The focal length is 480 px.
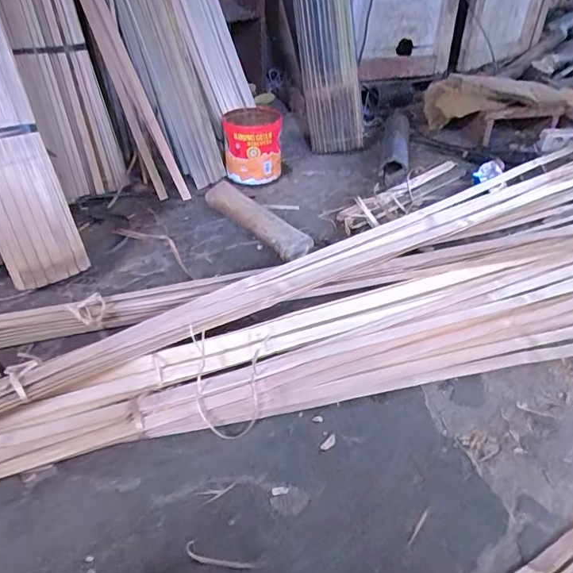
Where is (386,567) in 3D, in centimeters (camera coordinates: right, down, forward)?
(11.2, 31.5, 53.5)

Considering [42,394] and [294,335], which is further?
[294,335]

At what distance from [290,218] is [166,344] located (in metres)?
0.495

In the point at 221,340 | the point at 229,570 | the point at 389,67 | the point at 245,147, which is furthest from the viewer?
the point at 389,67

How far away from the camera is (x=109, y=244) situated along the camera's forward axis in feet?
3.368

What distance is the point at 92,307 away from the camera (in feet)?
2.695

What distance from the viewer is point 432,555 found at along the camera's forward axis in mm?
544

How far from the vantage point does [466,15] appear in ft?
5.171

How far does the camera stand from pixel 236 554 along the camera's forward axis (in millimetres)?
549

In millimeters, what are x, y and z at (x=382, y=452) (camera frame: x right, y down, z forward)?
(131, 228, 655)

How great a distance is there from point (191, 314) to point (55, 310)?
0.231 meters

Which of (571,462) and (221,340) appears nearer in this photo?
(571,462)

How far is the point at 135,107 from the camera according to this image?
1302 millimetres

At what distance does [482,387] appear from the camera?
2.428 ft

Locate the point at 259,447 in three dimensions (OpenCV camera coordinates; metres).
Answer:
(-0.038, 0.220, 0.654)

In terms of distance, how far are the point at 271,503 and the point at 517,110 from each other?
126.8 centimetres

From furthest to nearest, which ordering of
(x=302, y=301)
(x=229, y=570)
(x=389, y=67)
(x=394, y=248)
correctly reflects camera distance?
(x=389, y=67) → (x=394, y=248) → (x=302, y=301) → (x=229, y=570)

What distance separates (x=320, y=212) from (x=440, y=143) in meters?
0.541

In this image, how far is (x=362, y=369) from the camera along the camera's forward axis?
2.445ft

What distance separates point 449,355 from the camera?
0.778 meters

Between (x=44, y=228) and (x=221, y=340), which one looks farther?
(x=44, y=228)

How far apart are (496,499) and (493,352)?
251mm

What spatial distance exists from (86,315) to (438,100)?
3.932 ft
